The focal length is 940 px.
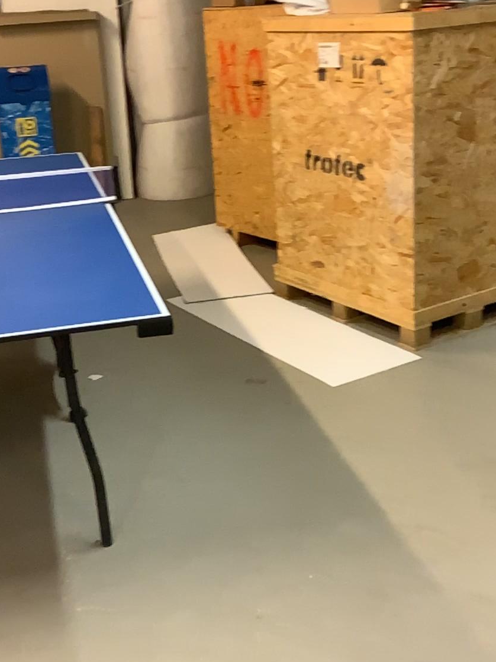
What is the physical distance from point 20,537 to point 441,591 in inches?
47.7

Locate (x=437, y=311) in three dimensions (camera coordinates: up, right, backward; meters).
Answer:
(0.09, 0.82, -4.08)

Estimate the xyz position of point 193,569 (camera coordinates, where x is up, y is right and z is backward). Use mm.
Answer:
(-645, -149, -2633)

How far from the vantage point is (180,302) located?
15.5 ft

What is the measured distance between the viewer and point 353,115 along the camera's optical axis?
396 cm

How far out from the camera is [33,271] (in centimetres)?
275

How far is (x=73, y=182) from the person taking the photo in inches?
143

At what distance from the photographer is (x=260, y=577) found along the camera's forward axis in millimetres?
2585

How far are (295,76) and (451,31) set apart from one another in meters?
0.82

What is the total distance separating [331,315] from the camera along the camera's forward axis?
14.6ft

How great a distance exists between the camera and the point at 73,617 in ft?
8.05

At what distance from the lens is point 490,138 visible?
401 cm

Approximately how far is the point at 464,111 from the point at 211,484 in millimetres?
1916

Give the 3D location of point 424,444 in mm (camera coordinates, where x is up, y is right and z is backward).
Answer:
(-380, 594, -3231)

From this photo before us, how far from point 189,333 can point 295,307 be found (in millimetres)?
574

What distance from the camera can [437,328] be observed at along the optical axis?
422 centimetres
